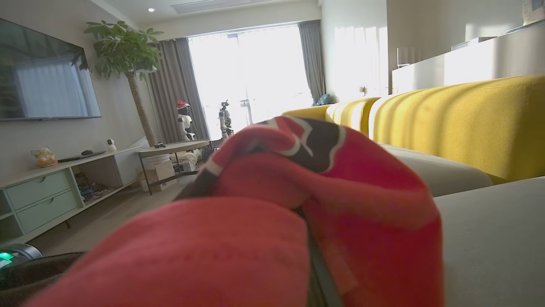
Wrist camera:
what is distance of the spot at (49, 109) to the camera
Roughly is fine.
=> 175 cm
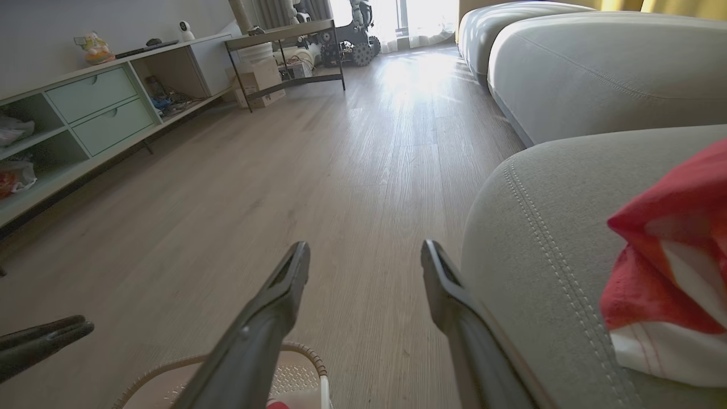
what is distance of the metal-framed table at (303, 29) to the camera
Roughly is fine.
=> 186 cm
